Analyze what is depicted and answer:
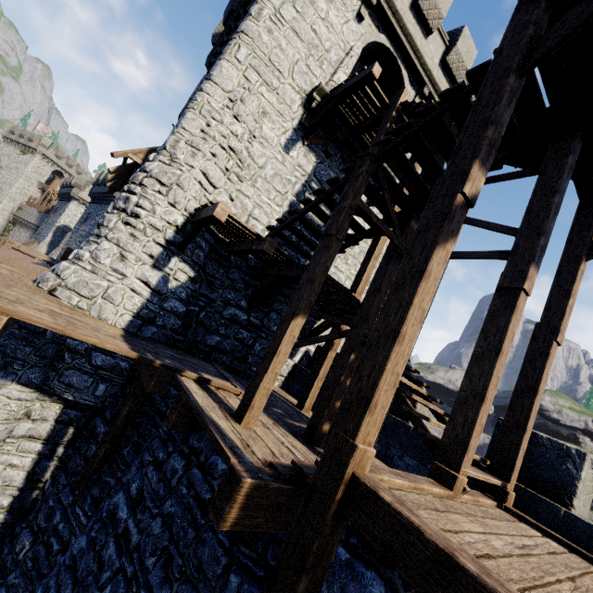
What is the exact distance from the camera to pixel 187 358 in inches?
287

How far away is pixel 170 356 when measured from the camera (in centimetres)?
657

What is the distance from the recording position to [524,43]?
10.6ft

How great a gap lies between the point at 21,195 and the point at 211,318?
73.3 meters

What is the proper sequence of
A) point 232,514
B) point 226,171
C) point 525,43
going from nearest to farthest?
1. point 232,514
2. point 525,43
3. point 226,171

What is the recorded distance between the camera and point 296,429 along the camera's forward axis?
5945 millimetres

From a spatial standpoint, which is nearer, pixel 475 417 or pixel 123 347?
pixel 475 417

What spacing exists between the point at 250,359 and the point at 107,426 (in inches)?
162

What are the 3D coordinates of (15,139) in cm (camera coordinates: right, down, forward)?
(-5522, -3084, 5822)

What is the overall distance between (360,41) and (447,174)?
1122 cm

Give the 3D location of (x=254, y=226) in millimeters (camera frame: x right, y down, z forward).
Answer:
(-1343, -2229, 9445)

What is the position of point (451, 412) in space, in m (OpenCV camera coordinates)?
(2.08, 1.56, 3.97)

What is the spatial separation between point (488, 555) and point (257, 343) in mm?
7883

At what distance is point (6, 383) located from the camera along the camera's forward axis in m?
5.79

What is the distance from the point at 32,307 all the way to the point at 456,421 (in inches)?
272

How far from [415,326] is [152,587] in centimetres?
438

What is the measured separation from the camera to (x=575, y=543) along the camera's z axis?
14.4 ft

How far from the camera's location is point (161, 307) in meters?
7.62

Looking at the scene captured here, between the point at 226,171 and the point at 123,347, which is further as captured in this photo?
the point at 226,171

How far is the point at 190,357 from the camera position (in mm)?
7598

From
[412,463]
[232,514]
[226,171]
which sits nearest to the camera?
[232,514]

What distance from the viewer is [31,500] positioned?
615cm

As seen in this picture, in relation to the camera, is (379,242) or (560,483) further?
(379,242)
